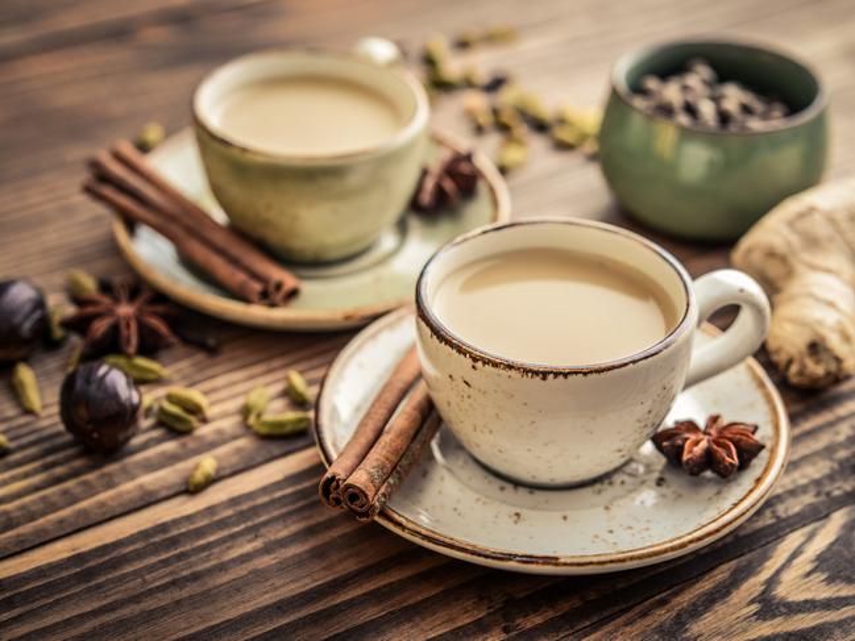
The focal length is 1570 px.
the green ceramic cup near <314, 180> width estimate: 8.6 cm.
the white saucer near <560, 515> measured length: 14.3 cm.
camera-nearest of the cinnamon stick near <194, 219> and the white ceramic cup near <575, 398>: The white ceramic cup.
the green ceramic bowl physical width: 9.3 cm.
